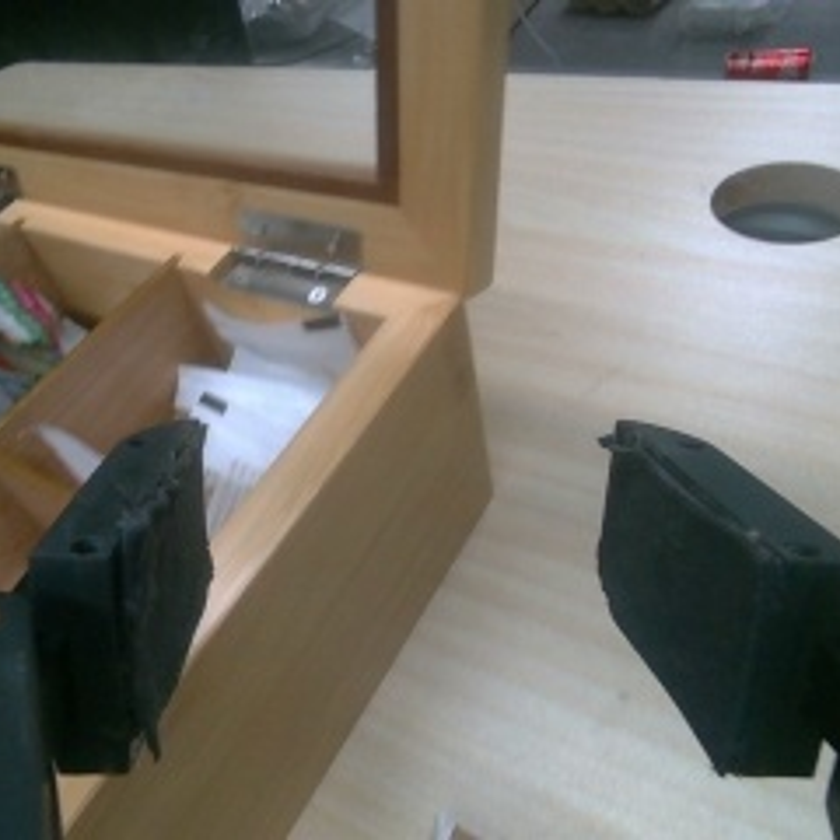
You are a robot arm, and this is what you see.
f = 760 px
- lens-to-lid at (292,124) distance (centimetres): 39.7
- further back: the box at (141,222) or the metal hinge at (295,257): box
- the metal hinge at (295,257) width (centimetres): 2.0
